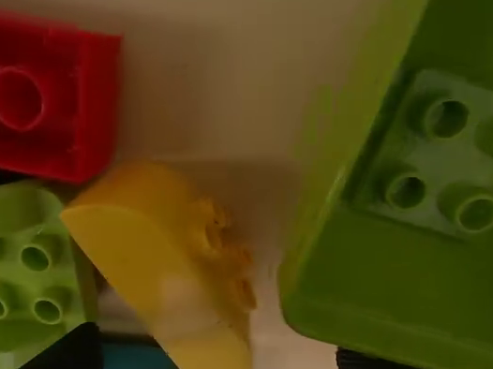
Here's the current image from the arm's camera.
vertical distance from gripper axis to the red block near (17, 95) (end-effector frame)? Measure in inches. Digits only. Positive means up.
2.3
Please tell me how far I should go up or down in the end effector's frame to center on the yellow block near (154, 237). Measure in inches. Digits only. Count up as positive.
1.3
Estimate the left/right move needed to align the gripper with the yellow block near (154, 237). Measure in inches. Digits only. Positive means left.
0.6
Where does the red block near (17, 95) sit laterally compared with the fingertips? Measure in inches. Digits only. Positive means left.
1.8
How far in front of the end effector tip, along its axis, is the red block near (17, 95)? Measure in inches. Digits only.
0.5
